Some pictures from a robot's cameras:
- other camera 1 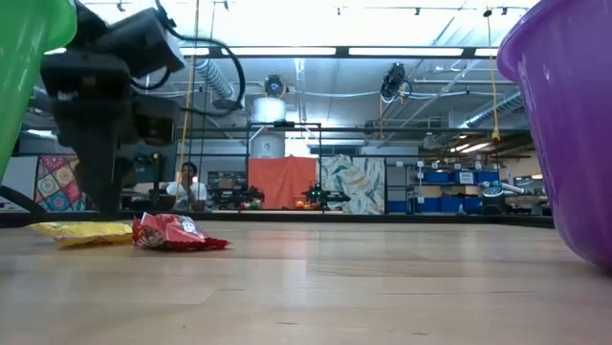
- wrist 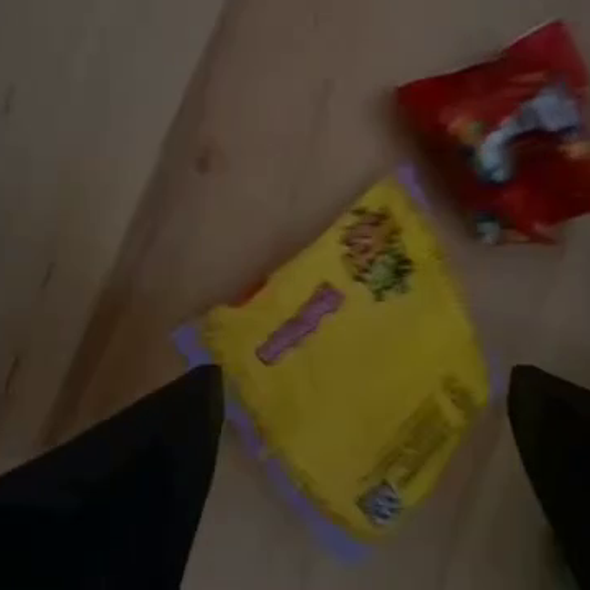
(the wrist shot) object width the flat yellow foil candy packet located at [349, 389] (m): 0.07
